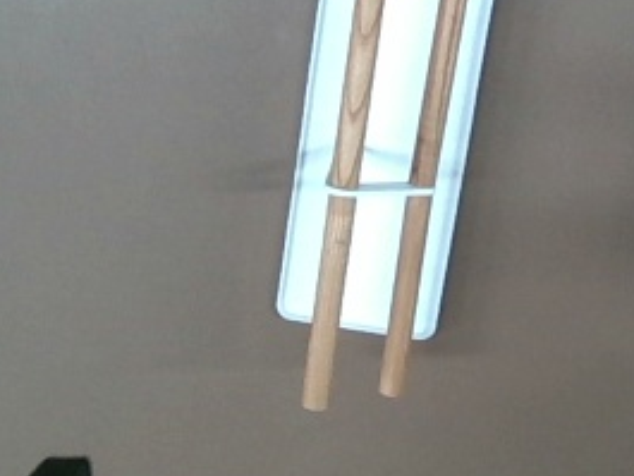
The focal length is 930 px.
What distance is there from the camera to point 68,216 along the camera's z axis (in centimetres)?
63.0

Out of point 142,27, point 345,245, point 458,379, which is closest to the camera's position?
point 345,245

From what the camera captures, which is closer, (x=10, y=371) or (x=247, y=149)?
(x=247, y=149)

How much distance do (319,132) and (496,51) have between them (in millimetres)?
123

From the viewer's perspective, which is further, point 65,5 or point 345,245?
point 65,5

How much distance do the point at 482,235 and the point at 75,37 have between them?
0.289 meters

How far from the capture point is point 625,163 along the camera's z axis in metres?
0.579

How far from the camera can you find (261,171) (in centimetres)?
60.8

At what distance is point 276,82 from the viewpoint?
59.2 cm

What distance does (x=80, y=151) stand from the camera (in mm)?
618

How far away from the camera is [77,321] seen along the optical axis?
0.649m

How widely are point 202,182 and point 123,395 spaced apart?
0.160m

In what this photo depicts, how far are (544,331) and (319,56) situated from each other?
235 millimetres

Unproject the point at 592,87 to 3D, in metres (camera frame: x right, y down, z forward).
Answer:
(0.175, -0.096, 0.569)

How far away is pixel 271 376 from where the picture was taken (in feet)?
2.116

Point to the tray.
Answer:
[465,99]

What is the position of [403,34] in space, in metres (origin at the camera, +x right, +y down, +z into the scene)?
(0.054, -0.127, 0.569)

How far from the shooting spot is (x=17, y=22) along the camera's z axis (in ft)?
1.967
